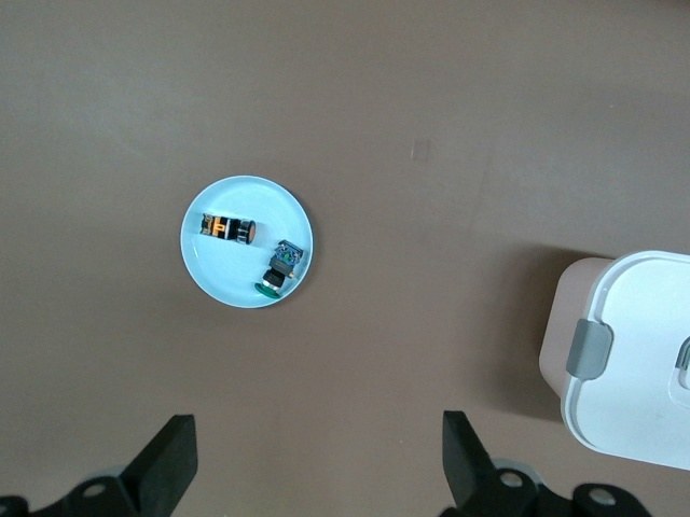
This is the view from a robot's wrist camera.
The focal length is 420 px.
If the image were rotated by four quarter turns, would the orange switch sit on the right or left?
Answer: left
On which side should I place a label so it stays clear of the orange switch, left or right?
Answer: right
